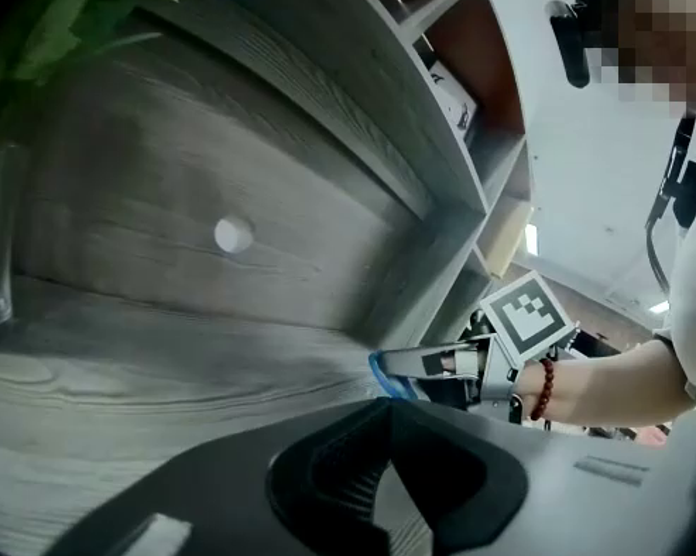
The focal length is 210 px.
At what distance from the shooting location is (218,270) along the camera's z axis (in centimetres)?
26.1

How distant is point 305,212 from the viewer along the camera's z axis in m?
0.30

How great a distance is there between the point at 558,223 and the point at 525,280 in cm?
374.1

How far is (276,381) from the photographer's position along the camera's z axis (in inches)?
8.30

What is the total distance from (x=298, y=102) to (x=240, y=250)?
0.19m

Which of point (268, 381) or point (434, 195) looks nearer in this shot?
point (268, 381)

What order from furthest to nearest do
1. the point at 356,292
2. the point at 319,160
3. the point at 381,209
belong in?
the point at 356,292 > the point at 381,209 > the point at 319,160

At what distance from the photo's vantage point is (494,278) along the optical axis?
486mm

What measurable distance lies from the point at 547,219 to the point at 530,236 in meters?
0.43

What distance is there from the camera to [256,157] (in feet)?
0.77

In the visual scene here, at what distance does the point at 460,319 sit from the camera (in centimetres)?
54.1

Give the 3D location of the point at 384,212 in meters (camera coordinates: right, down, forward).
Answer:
(0.064, -0.119, 0.374)

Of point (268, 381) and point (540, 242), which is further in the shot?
point (540, 242)

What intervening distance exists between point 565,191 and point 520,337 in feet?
10.34

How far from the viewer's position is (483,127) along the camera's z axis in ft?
1.15

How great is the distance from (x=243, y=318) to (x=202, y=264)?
95 millimetres

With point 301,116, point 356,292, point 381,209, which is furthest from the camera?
point 356,292

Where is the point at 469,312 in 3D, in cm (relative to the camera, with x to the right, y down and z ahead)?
(33.7, 9.5, 52.8)

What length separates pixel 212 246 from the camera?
24.8 cm

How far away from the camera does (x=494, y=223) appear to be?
0.49m

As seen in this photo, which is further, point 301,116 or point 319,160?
point 319,160

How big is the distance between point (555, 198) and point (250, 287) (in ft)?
11.29

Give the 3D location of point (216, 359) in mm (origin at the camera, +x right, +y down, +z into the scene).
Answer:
(-137, 80, 200)
